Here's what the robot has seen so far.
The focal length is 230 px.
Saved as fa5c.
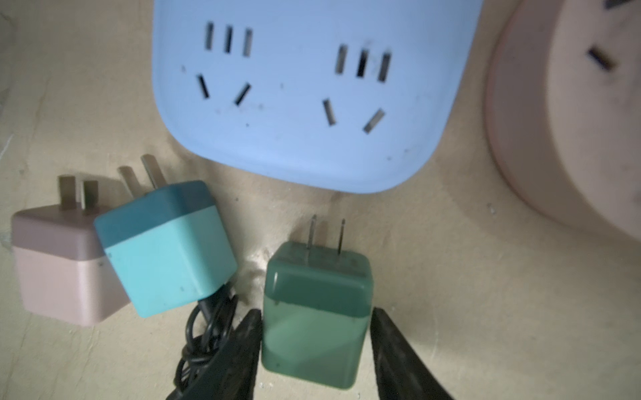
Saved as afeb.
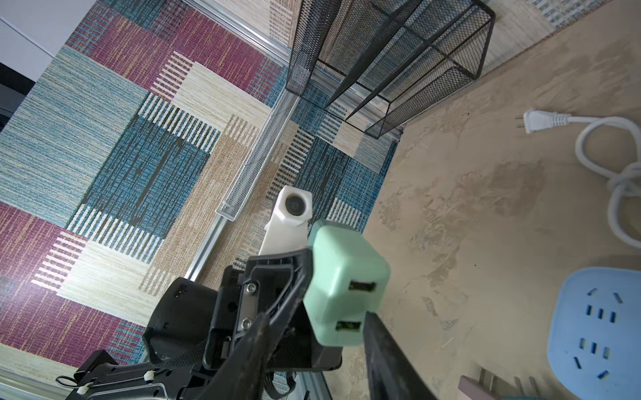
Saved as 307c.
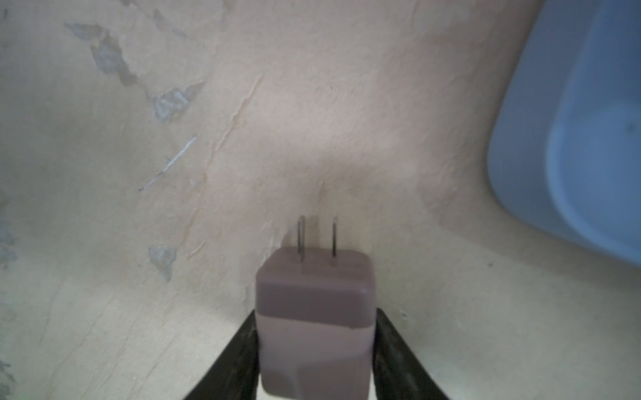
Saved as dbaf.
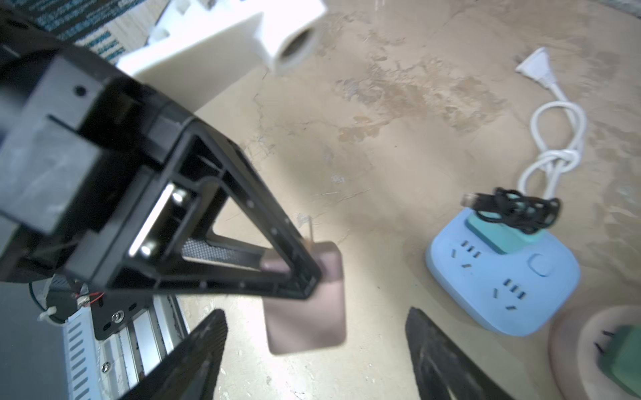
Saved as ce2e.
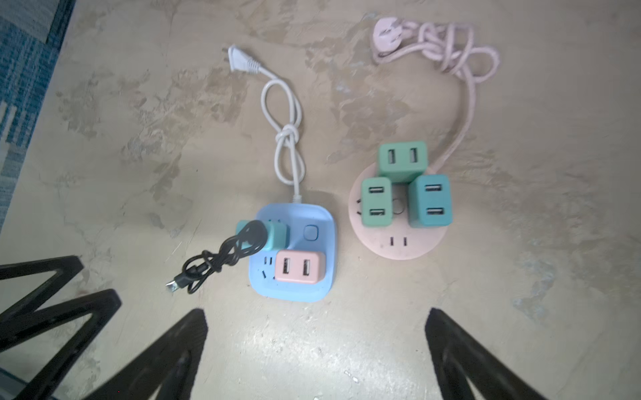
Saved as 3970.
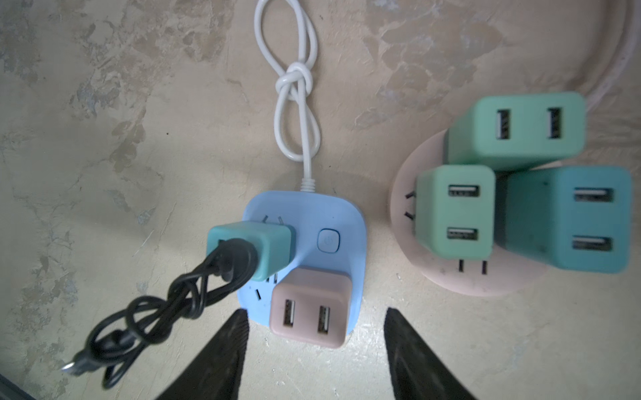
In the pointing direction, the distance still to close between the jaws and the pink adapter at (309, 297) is 1.9 centimetres.
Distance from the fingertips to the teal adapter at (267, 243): 4.8 centimetres.
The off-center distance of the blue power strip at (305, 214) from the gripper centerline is 0.7 centimetres left.
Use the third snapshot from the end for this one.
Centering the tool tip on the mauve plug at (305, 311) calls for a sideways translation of 0.5 centimetres left.
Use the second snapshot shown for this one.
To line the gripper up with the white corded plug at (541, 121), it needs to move 29.9 centimetres right.
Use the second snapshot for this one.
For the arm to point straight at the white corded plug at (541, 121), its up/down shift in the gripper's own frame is 3.8 centimetres up.
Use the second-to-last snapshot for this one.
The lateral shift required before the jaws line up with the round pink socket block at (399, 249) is 8.5 centimetres right.
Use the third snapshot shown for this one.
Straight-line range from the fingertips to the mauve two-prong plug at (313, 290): 3.2 centimetres.
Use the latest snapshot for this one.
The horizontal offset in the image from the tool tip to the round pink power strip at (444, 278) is 8.2 centimetres right.
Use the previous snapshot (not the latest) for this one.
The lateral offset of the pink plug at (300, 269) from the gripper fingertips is 1.3 centimetres left.
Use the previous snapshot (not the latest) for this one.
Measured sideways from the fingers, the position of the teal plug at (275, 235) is 3.9 centimetres left.
